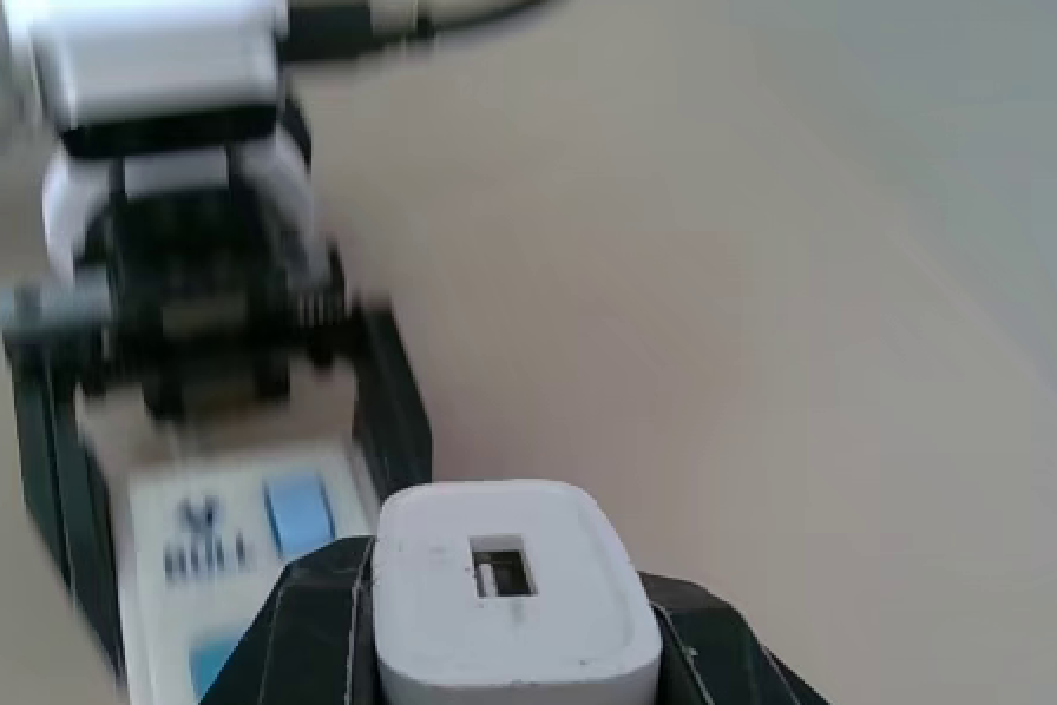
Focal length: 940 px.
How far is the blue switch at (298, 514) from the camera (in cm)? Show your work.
Actual span ≈ 1.2 cm
Opposite edges: (273, 521), (330, 506)
Apparent span = sqrt((330 - 273)^2 + (521 - 506)^2) = 59 px
Depth = focal length * actual span / apparent span = 940 * 1.2 / 59 = 19.1 cm
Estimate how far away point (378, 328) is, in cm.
21.9
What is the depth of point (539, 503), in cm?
9.2
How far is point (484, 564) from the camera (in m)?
0.082
